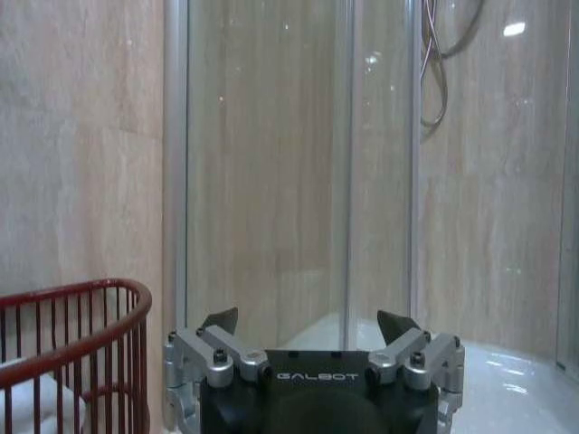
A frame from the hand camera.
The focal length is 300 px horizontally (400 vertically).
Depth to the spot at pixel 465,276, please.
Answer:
97.2 cm
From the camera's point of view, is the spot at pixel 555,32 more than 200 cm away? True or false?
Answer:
false
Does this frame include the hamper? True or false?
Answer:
true
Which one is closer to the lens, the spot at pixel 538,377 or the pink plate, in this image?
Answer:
not in this picture
